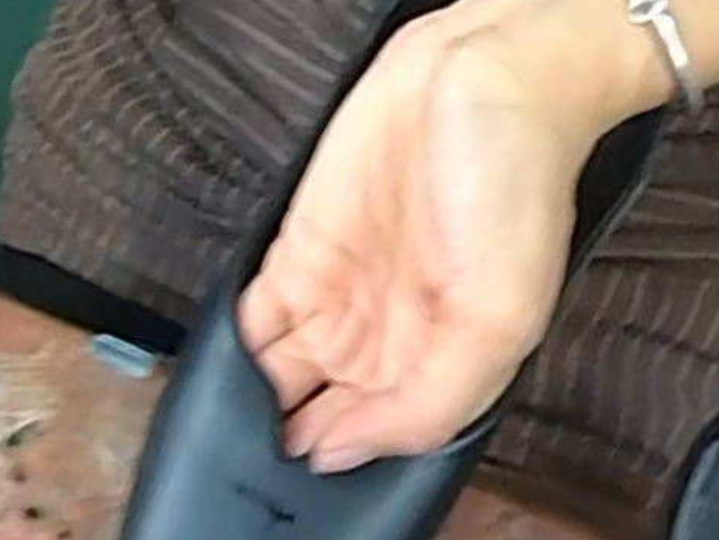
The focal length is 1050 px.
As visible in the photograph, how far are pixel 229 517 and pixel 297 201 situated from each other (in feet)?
0.270

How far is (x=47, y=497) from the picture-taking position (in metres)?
0.278

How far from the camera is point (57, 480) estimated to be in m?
0.280

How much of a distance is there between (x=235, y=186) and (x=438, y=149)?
0.186 metres

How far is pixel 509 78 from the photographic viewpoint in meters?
0.230

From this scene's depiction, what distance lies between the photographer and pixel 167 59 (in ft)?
1.350

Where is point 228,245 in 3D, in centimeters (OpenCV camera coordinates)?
(-5.2, -0.9, 40.5)

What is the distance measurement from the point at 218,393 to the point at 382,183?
0.067 meters

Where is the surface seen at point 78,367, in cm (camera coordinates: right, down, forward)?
(-8.2, 2.8, 29.5)

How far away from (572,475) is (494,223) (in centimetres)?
17.0

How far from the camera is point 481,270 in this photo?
21.9cm

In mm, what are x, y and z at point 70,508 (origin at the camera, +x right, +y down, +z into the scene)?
(-79, 65, 277)

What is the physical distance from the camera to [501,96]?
229mm

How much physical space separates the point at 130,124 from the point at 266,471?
0.678 ft

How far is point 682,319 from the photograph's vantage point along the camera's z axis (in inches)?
14.39

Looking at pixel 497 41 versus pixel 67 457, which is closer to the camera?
pixel 497 41

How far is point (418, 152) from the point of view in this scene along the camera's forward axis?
23.8cm

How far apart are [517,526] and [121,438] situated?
0.111m

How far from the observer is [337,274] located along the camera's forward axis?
266mm
